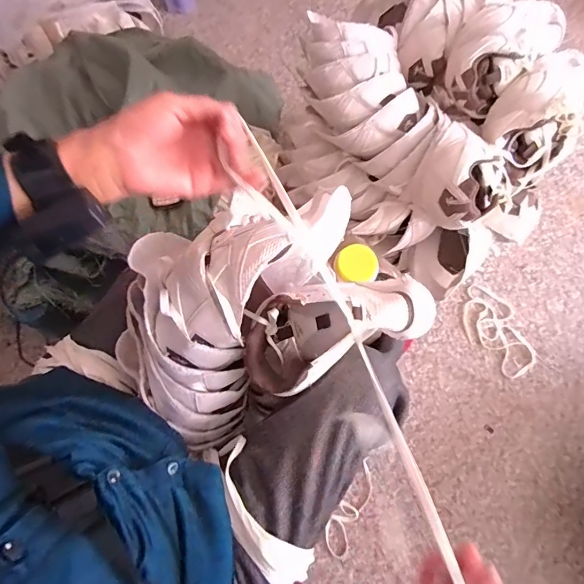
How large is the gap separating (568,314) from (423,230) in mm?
502

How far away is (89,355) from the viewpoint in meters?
0.510

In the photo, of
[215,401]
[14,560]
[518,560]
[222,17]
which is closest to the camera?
[14,560]

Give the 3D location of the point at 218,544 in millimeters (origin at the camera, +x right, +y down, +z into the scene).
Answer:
(-71, 245, 382)

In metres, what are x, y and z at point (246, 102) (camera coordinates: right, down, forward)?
(-0.097, -0.401, 0.836)

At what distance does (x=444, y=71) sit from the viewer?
64.1cm

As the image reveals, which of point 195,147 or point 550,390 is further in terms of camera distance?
point 550,390

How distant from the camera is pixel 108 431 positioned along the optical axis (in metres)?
0.392

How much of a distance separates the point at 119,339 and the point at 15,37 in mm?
1040

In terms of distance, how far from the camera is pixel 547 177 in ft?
3.416

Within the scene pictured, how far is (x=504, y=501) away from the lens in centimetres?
79.5

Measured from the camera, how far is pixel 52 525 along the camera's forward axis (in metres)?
0.258

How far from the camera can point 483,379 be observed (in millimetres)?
874

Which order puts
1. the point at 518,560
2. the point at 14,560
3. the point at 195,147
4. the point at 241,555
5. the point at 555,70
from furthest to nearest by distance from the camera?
1. the point at 518,560
2. the point at 555,70
3. the point at 241,555
4. the point at 195,147
5. the point at 14,560

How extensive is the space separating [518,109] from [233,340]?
52.4 centimetres

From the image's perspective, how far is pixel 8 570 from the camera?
0.215 metres

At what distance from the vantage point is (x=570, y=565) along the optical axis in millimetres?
753

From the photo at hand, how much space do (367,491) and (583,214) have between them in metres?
0.872

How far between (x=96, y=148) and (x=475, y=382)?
0.852m

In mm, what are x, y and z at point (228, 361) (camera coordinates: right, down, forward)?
(-76, 83, 469)

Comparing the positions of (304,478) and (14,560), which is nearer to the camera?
(14,560)

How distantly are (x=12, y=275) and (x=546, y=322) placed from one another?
1.139 metres

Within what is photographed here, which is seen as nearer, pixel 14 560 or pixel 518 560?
pixel 14 560
